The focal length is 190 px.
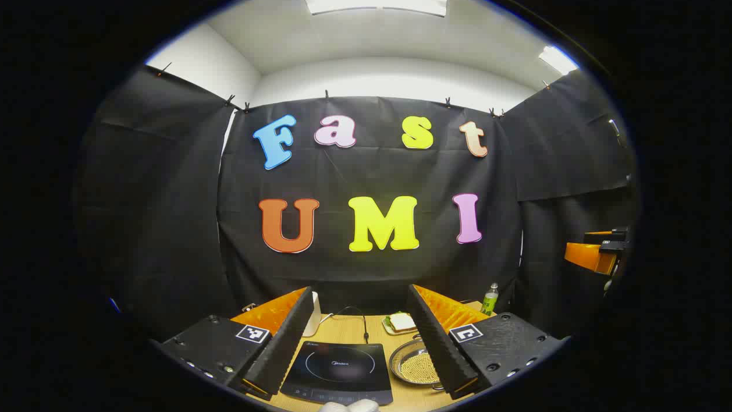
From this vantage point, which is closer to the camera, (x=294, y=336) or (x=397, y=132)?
(x=294, y=336)

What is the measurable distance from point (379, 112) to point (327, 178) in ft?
1.739

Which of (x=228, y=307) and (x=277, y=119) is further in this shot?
(x=277, y=119)

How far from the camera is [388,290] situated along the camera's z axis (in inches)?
31.22

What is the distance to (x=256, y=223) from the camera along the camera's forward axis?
798mm

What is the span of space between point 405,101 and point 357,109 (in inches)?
12.24

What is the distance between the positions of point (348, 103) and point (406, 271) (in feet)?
3.501

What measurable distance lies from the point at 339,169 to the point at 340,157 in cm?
6.6

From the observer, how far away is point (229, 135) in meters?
0.827

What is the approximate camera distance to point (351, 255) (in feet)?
2.669

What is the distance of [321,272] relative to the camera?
79.5cm

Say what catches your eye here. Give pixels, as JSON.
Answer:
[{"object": "pot", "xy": [413, 363]}, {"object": "induction cooktop", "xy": [340, 372]}]

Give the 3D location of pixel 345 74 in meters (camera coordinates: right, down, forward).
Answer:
(-0.161, -1.188, 1.115)

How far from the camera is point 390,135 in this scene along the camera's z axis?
913 millimetres

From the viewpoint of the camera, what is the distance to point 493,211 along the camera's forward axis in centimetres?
84.6

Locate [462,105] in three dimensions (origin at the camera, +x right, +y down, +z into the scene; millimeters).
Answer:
(699, -832, 1022)

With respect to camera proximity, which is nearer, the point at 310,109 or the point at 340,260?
the point at 340,260

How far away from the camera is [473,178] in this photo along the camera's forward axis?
88.3cm
